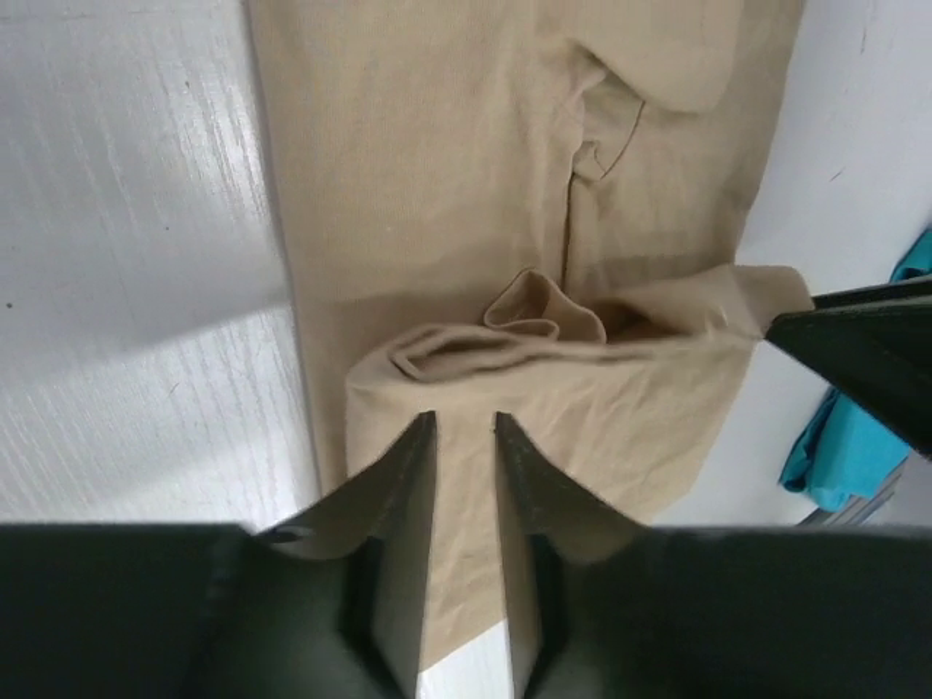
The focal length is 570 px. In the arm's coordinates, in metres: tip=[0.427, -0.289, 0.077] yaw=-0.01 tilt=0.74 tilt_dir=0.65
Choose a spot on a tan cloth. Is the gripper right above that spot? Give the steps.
Tan cloth: at (463, 144)
Going straight down, the gripper lands at: (392, 384)
Error right in the image ≈ 0.038 m
Error up in the image ≈ 0.065 m
Image right, in the arm's axes = (cos(yaw), sin(yaw)) = (cos(-0.01), sin(-0.01)) = (1.000, -0.010)
Image up, in the arm's axes = (-sin(yaw), cos(yaw)) = (0.010, 1.000)
Move = error right × image right + error up × image up = 0.038 × (1.000, -0.010) + 0.065 × (0.010, 1.000) = (0.039, 0.065) m
Target = tip + move = (0.427, -0.289) + (0.039, 0.065) = (0.466, -0.224) m
Length of the move = √(0.039² + 0.065²) = 0.076 m
Lined up (within 0.02 m)? 0.076 ≥ 0.02, so no
